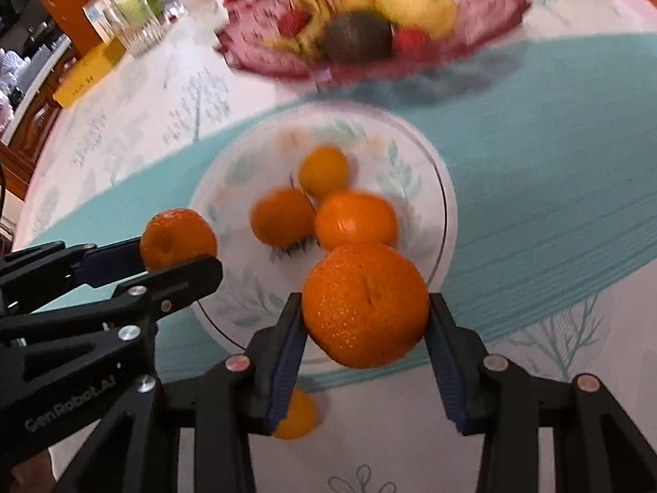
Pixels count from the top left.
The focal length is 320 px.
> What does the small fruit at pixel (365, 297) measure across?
4.4 centimetres
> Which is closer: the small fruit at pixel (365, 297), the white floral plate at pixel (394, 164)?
the small fruit
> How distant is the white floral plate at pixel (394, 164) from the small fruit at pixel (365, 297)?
13.7 centimetres
